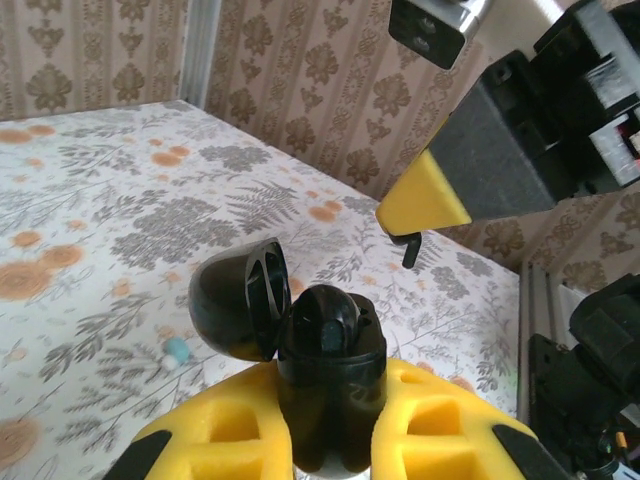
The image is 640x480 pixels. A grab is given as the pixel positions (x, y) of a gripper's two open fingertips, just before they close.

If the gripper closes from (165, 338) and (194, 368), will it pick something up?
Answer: Yes

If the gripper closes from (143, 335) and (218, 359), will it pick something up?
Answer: Yes

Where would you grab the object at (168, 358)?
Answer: [[171, 382], [175, 332]]

